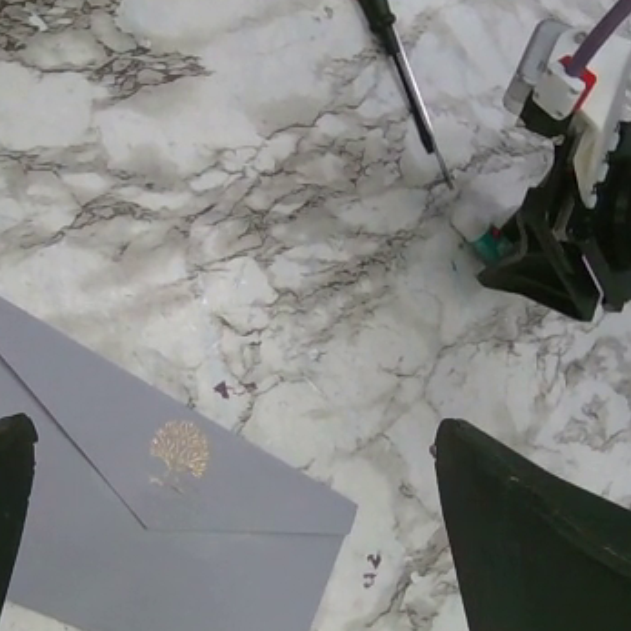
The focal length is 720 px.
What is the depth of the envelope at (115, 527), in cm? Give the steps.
True size ≈ 11.1 cm
Endpoints: (62, 621), (186, 407)
Size in the image = √((186 - 62)² + (621 - 407)²) = 247 px
Depth = focal length · true size / size in the image = 720 · 11.1 / 247 = 32.4 cm
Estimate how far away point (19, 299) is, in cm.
31.5
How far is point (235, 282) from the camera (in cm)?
37.6
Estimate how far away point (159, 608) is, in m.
0.33
